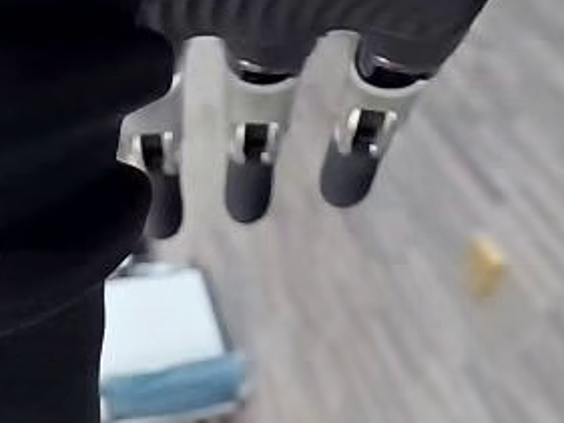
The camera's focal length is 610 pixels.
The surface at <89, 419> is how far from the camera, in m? The camera is 0.078 m from the surface at <89, 419>.
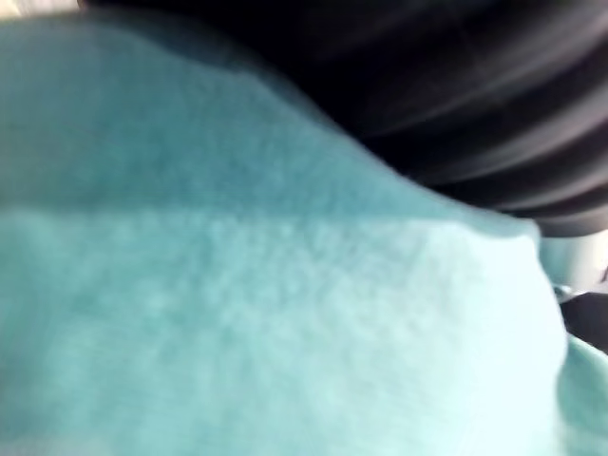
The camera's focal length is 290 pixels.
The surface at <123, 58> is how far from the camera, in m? The camera is 0.065 m from the surface at <123, 58>.
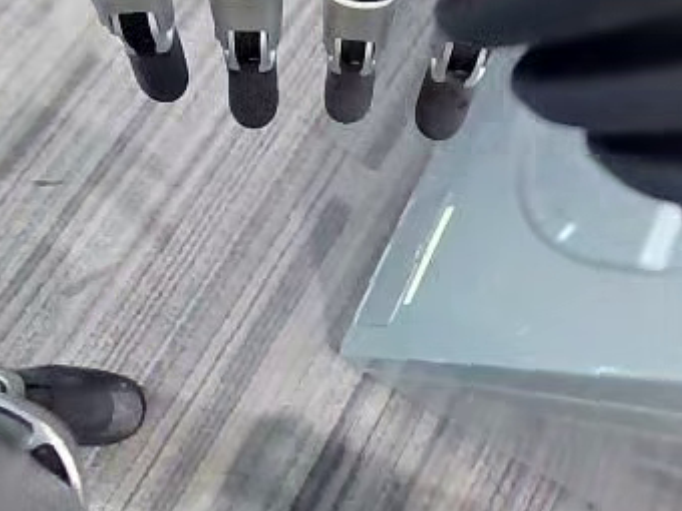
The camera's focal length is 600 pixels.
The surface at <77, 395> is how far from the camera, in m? The camera is 0.492 m from the surface at <77, 395>.
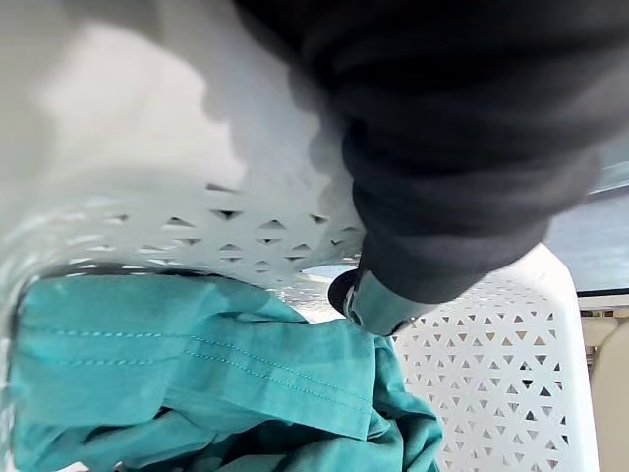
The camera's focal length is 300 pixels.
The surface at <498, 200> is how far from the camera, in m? The camera is 0.055 m from the surface at <498, 200>.
